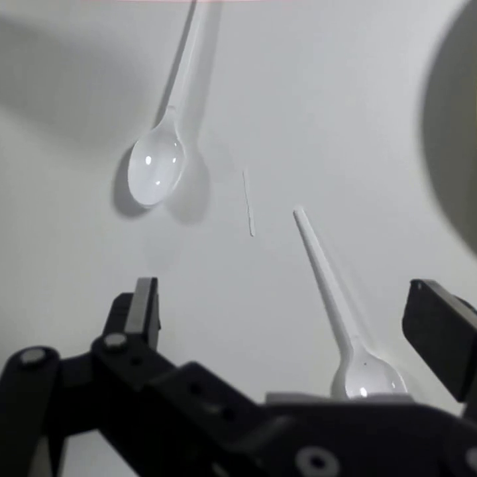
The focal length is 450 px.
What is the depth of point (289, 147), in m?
0.313
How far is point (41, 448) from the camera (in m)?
0.082
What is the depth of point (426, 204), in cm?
30.5
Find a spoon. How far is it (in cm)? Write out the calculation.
Pixel: (157, 159)
Edges: (142, 205), (202, 27)
Size in pixels = √((202 - 142)² + (205 - 27)²) = 188 px
Physical size ≈ 13.2 cm
Depth = focal length · physical size / size in pixels = 450 · 13.2 / 188 = 31.6 cm
